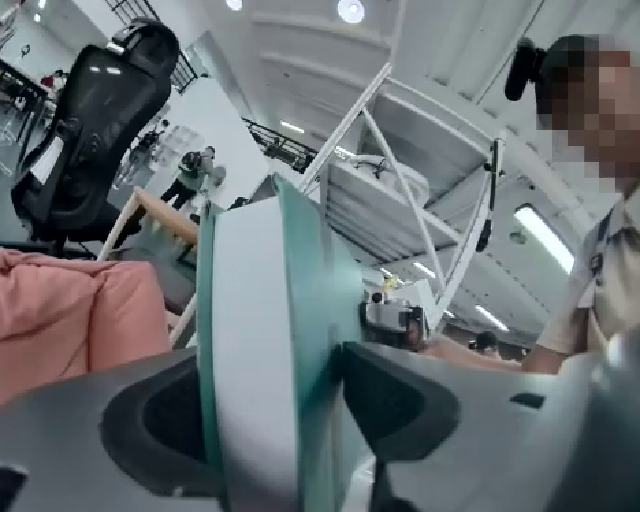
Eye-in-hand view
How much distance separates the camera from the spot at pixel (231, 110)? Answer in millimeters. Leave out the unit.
3789
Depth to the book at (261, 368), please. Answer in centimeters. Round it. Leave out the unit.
8
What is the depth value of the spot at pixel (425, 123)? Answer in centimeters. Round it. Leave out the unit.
79
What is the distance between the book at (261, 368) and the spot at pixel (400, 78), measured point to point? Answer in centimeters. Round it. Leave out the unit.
201
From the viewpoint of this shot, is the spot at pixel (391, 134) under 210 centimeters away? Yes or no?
yes
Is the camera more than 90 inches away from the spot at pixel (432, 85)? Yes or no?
no
